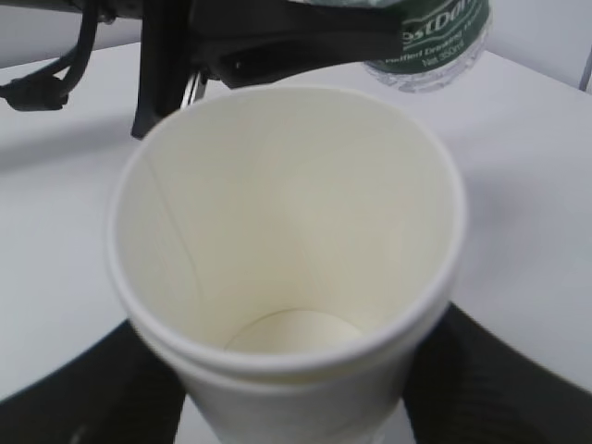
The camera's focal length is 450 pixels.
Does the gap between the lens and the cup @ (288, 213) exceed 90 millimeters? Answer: yes
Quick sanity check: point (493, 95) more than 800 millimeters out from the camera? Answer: no
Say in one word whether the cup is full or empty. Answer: Empty
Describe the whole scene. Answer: A plain white cup fills the middle of the view, seen from above its open rim, with dark gripper parts around it. Behind it, at the top, is the lower part of a clear bottle with a green label, partly hidden by a black mechanical part. The background is a plain, pale surface.
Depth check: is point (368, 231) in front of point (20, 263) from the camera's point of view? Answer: yes
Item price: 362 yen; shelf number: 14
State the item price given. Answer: 362 yen
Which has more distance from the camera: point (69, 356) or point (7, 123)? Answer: point (7, 123)
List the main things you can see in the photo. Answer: White cup, bottle, black gripper parts
